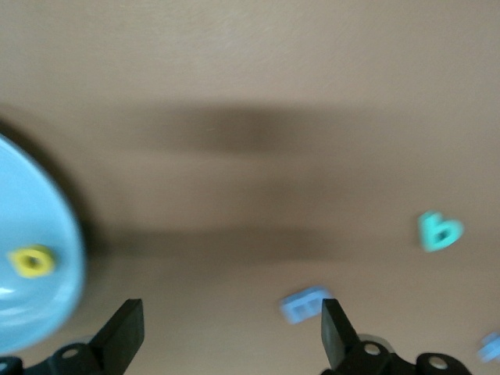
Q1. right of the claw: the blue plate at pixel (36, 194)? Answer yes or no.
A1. No.

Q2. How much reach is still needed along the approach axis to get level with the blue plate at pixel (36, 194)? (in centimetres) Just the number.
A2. 5.0

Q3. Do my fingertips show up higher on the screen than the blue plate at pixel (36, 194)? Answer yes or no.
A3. No.

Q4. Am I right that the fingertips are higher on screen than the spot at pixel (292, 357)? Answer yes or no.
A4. Yes.

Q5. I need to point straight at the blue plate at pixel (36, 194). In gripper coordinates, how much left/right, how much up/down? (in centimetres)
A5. 14.1 to the left, then 5.5 up

